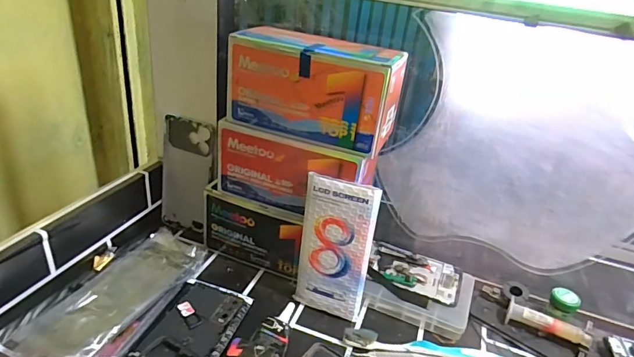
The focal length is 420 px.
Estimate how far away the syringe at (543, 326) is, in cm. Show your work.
Edge pixels: (506, 309), (591, 336)
True size: about 10.4 cm
Size in pixels = sqrt((591 - 506)^2 + (336 - 309)^2) = 89 px
Depth = focal length * true size / size in pixels = 420 * 10.4 / 89 = 49.1 cm
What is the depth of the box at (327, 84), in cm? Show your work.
Edge pixels: (227, 73), (398, 106)
True size: about 19.1 cm
Size in pixels = sqrt((398 - 227)^2 + (106 - 73)^2) = 174 px
Depth = focal length * true size / size in pixels = 420 * 19.1 / 174 = 46.1 cm
